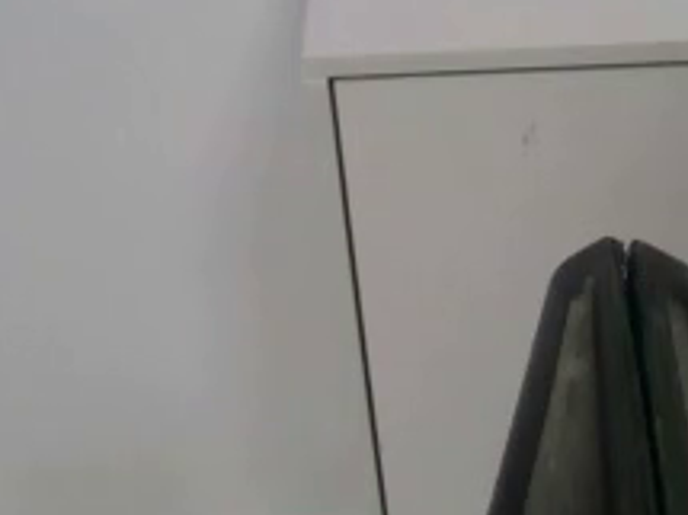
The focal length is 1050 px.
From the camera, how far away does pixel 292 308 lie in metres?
0.85

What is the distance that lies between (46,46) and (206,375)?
1.000 feet

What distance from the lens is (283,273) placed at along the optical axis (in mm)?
831

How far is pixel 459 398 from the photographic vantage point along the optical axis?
0.55 m

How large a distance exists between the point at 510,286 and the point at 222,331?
1.353 feet

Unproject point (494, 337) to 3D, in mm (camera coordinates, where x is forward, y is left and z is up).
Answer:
(519, -77, -40)

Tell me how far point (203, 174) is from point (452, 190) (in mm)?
345

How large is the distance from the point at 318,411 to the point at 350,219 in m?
0.47

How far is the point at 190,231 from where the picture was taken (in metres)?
0.81

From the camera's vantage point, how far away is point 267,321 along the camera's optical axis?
0.86 meters

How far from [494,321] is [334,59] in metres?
0.16

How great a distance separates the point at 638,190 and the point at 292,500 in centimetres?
62.9

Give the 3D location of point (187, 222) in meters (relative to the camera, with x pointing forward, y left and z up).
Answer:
(0.805, 0.110, 0.024)

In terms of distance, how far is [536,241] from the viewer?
18.86 inches

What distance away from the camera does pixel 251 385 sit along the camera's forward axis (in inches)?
35.75

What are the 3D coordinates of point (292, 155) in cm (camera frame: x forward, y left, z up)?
(75.4, 3.1, 7.0)

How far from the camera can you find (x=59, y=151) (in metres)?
0.77

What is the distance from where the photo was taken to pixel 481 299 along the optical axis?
0.51m
